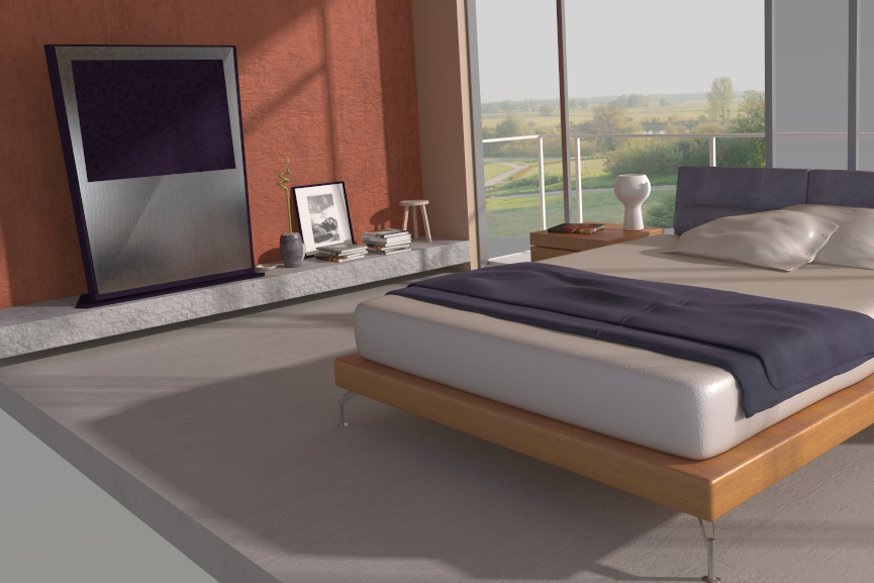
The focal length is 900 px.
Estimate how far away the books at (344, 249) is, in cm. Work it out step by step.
Edges: (316, 251), (366, 247)
True size: about 37.8 cm
Apparent size = sqrt((366 - 316)^2 + (251 - 247)^2) = 50 px
Depth = focal length * true size / apparent size = 900 * 37.8 / 50 = 680.4 cm
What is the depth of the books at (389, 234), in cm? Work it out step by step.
Edges: (362, 234), (410, 235)
True size: about 38.1 cm
Apparent size = sqrt((410 - 362)^2 + (235 - 234)^2) = 48 px
Depth = focal length * true size / apparent size = 900 * 38.1 / 48 = 714.4 cm
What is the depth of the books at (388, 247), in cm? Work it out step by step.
Edges: (366, 248), (410, 247)
True size: about 34.4 cm
Apparent size = sqrt((410 - 366)^2 + (248 - 247)^2) = 44 px
Depth = focal length * true size / apparent size = 900 * 34.4 / 44 = 703.6 cm
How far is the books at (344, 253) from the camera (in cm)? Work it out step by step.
Edges: (315, 254), (367, 252)
True size: about 39.7 cm
Apparent size = sqrt((367 - 315)^2 + (254 - 252)^2) = 52 px
Depth = focal length * true size / apparent size = 900 * 39.7 / 52 = 687.1 cm
